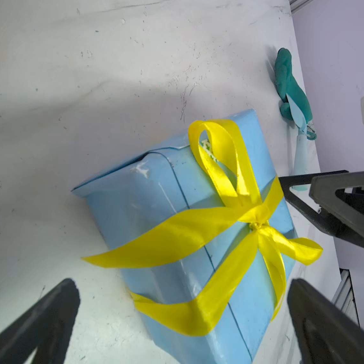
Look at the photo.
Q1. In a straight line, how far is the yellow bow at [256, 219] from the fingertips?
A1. Approximately 7.4 centimetres.

